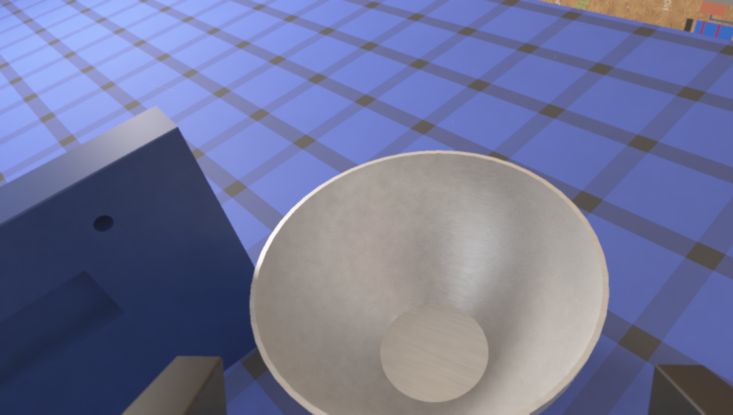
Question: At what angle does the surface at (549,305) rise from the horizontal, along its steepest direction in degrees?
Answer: around 58°

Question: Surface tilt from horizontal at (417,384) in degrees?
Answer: around 0°

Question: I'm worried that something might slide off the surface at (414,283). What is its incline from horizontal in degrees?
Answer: around 46°

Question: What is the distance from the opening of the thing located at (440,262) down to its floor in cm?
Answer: around 6.0 centimeters

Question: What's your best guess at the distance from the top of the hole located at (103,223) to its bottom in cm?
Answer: around 0.6 centimeters

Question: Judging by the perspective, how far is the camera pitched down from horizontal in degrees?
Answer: around 44°

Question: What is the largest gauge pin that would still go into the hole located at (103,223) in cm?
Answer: around 0.6 centimeters

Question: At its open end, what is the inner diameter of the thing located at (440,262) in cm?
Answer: around 11.7 centimeters

